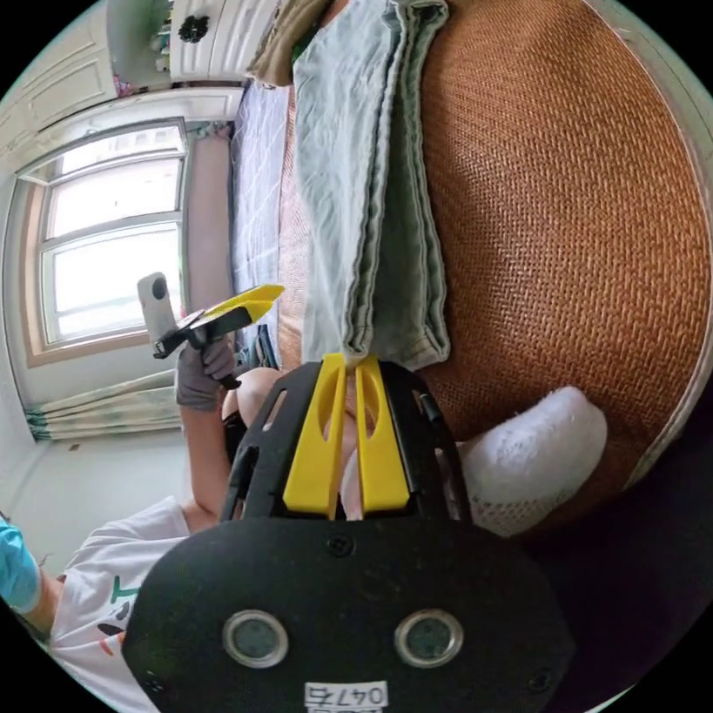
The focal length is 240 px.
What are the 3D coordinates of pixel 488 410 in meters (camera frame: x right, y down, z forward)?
(0.074, 0.030, 0.122)

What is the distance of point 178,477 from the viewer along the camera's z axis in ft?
3.35

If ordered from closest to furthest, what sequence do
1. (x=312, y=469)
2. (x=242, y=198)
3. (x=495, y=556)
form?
(x=495, y=556) → (x=312, y=469) → (x=242, y=198)

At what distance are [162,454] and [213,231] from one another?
1.52 metres

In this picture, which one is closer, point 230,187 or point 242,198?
point 242,198

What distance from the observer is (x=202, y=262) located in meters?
1.43

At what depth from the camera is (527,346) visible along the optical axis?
9.9 centimetres

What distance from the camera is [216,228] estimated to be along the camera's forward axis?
4.635 ft

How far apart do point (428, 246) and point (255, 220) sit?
83.0cm

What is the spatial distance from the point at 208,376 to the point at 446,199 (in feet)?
1.08

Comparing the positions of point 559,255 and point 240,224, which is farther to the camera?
point 240,224

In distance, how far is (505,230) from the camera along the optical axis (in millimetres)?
100

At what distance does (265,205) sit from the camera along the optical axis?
1.970ft

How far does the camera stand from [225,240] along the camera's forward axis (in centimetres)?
146.7

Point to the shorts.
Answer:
(366, 178)

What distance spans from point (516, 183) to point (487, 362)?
0.313 ft

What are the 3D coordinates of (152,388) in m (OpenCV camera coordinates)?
(-1.398, 0.215, 1.321)

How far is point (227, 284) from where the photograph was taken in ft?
5.11
